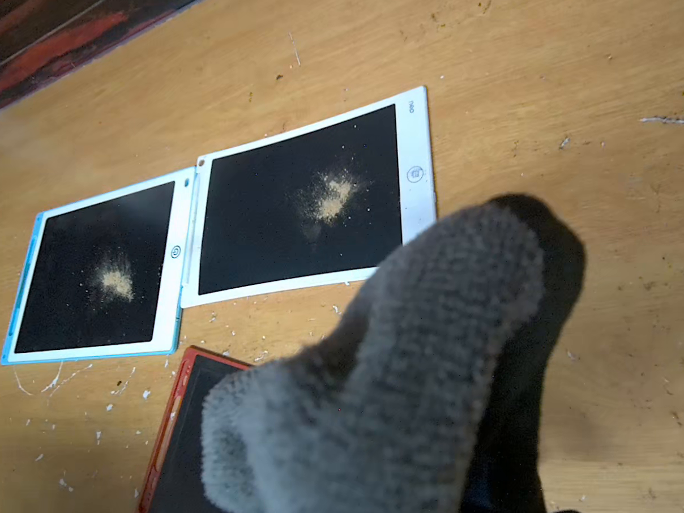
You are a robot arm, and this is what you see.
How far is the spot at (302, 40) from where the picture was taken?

0.418 m

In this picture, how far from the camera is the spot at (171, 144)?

0.459 m

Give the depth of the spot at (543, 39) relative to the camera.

0.302 m

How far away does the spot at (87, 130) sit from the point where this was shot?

0.549 m

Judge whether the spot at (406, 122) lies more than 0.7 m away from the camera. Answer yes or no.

no

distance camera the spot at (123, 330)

0.395 m

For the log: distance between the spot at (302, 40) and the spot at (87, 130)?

0.345 m

